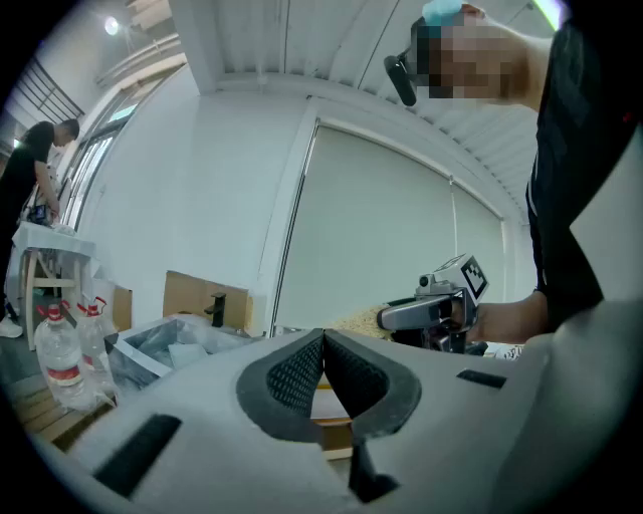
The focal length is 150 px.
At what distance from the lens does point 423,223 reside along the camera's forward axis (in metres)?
1.420

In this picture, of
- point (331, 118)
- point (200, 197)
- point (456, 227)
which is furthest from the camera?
point (456, 227)

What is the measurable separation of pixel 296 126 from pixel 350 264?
1.227 metres

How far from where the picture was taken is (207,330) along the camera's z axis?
22.81 inches

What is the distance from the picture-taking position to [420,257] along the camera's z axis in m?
1.352

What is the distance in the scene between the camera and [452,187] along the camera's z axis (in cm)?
165.4

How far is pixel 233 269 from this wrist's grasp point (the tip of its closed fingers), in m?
0.865

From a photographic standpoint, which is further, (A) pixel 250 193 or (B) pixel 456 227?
(B) pixel 456 227

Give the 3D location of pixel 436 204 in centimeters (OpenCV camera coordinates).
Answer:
(137.0, -61.8, 151.3)

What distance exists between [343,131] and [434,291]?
1822 millimetres

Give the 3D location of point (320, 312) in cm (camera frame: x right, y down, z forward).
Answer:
(-0.8, 42.4, 108.2)

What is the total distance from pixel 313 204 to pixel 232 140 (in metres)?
0.842

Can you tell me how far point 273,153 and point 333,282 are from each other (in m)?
1.063

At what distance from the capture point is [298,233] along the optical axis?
1130 millimetres

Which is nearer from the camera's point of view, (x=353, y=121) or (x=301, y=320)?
(x=301, y=320)

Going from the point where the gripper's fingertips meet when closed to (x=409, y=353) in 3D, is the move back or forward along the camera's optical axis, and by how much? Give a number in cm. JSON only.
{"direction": "back", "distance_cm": 4.9}

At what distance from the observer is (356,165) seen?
1.330 metres

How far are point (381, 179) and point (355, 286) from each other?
42.84 inches

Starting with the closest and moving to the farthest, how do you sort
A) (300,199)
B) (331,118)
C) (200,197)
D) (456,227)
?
1. (200,197)
2. (300,199)
3. (331,118)
4. (456,227)

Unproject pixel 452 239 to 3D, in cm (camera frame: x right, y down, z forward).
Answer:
(158.2, -19.8, 150.0)

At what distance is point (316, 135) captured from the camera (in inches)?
51.10

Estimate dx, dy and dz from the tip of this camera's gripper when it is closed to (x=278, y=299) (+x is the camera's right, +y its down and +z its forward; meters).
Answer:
(-0.316, 0.261, 0.925)

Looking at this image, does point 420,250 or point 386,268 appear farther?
point 420,250

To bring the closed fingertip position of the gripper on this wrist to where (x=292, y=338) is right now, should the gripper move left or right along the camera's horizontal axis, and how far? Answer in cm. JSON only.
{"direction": "left", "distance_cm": 2.6}

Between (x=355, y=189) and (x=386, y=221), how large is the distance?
1.338 ft

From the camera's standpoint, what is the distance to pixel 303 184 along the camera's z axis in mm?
1189

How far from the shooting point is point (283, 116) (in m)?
1.021
